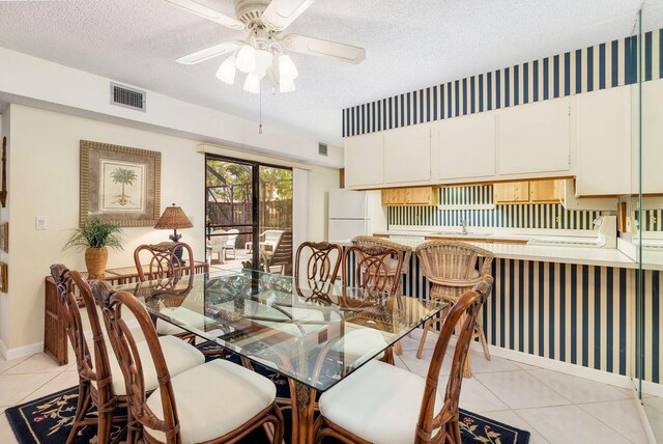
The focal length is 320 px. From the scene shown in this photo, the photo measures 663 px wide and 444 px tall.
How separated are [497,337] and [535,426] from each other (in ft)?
3.34

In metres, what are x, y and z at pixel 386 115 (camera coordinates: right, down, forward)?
(0.64, -1.22, 3.72)

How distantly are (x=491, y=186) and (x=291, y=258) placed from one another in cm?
343

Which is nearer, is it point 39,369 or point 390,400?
point 390,400

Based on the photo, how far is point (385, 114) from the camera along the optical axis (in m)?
3.73

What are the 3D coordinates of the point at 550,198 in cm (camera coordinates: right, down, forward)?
(292, -31, 430)

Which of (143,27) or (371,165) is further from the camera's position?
(371,165)

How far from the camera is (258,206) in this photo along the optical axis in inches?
197

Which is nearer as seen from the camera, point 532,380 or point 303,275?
point 532,380

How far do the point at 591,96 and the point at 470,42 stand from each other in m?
1.04

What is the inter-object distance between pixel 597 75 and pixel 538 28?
72 cm

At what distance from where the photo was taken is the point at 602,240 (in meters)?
3.68

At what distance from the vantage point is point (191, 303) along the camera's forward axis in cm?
206

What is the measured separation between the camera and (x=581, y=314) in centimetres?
247

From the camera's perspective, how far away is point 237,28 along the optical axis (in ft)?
5.78

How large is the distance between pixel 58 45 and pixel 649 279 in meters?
4.59

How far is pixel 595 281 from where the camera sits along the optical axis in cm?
242

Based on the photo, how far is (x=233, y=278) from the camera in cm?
284

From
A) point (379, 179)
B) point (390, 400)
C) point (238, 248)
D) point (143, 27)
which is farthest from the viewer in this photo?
point (238, 248)

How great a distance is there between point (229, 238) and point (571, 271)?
3.92 meters

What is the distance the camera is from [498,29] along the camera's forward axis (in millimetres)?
2271

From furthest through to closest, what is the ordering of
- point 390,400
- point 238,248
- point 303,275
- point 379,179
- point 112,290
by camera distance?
point 303,275, point 238,248, point 379,179, point 390,400, point 112,290

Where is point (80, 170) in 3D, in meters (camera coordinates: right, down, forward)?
(-2.40, -0.49, 3.09)
